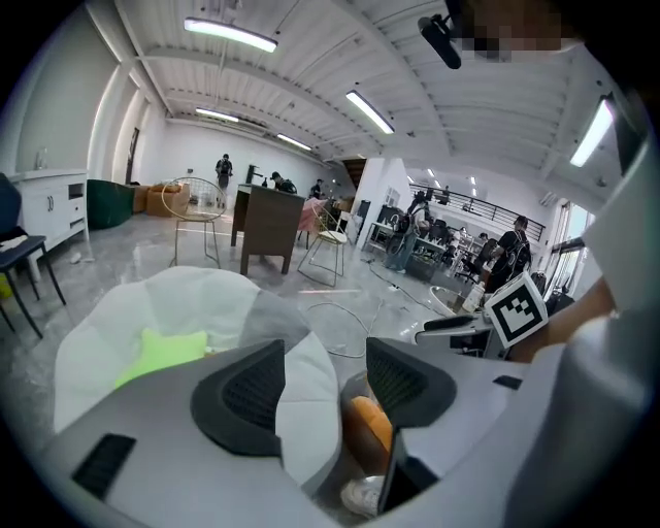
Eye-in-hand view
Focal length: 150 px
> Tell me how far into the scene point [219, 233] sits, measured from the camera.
2.05 m
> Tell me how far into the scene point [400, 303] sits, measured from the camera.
1.62 m
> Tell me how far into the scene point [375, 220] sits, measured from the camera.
3.99 m
